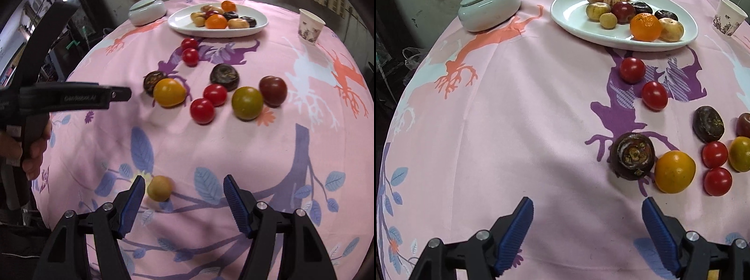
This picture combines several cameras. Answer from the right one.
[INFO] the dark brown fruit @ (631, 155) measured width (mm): 41
